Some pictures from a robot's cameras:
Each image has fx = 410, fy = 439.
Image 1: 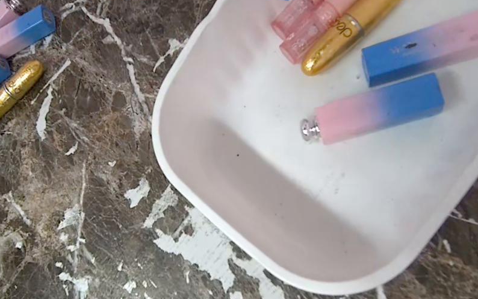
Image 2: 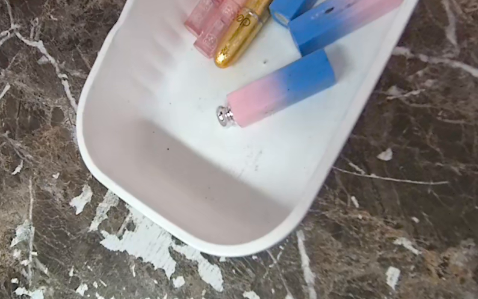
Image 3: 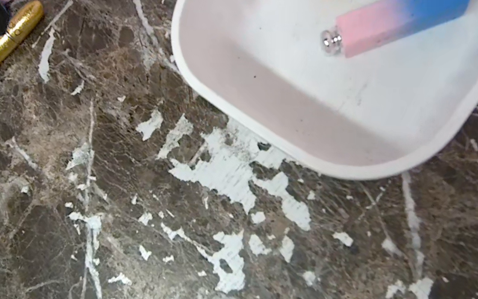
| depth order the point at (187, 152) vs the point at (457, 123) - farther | the point at (187, 152) |
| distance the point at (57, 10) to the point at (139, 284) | 9.7 inches |
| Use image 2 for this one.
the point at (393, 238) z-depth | 10.1 inches |
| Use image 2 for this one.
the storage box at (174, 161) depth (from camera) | 12.0 inches |
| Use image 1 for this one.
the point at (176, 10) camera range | 13.6 inches |
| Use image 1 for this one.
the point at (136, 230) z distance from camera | 12.2 inches |
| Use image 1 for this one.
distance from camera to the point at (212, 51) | 10.6 inches |
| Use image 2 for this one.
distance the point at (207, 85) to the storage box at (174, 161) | 2.3 inches |
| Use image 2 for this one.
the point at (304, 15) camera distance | 11.0 inches |
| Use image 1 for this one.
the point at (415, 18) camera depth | 11.2 inches |
